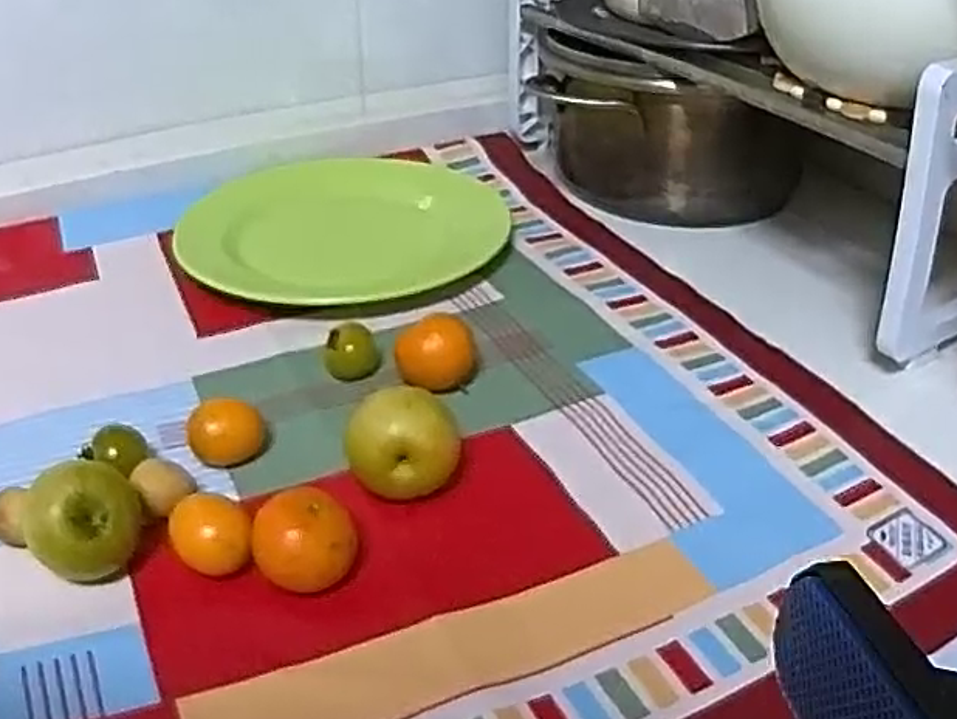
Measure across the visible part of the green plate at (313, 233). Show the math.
Physical size ~ 22.1 cm
Edges: (174, 233), (508, 233)
Size in pixels = 508 - 174 = 334 px
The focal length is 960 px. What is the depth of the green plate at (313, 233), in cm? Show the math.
Depth = focal length * physical size / size in pixels = 960 * 22.1 / 334 = 63.5 cm
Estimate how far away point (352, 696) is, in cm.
31.5
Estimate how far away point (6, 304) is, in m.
0.59
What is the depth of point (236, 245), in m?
0.63
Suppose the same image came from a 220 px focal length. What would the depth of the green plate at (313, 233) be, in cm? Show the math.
Depth = focal length * physical size / size in pixels = 220 * 22.1 / 334 = 14.6 cm
